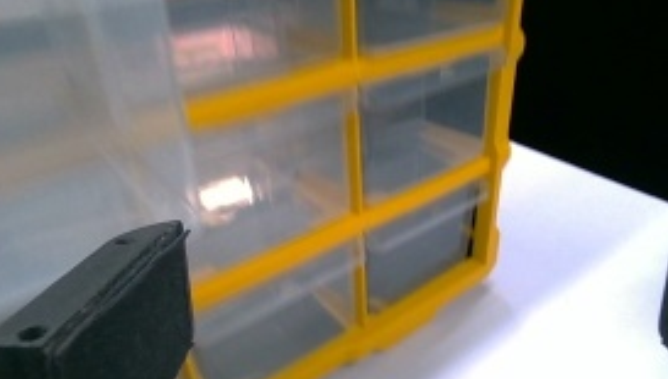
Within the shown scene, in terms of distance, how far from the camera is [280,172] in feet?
0.927

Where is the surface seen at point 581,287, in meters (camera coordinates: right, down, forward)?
(0.207, 0.082, 0.429)

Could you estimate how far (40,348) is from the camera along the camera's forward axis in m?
0.060

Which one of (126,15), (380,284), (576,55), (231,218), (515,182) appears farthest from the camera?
(576,55)

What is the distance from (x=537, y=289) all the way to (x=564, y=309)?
0.092 ft

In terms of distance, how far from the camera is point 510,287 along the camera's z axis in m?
0.435

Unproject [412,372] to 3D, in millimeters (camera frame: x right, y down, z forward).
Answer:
(55, 129, 365)

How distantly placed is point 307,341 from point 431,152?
0.488 feet

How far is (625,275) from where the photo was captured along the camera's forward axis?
1.433 feet

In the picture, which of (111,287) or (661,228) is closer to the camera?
(111,287)

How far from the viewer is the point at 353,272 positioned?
0.347 m

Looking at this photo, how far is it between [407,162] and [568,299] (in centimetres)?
19.7

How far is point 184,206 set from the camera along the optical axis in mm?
148

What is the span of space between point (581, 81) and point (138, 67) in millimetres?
1101

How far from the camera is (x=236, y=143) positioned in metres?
0.258

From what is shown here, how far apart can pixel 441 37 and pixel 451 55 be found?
0.013 metres

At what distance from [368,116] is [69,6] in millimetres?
206

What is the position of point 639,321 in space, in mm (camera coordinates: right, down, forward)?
(236, 102, 390)

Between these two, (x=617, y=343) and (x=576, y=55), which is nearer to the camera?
(x=617, y=343)

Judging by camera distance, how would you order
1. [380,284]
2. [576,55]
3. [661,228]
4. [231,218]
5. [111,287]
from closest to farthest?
[111,287] < [231,218] < [380,284] < [661,228] < [576,55]

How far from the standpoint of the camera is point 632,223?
50.1 centimetres

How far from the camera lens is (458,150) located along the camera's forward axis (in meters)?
0.362
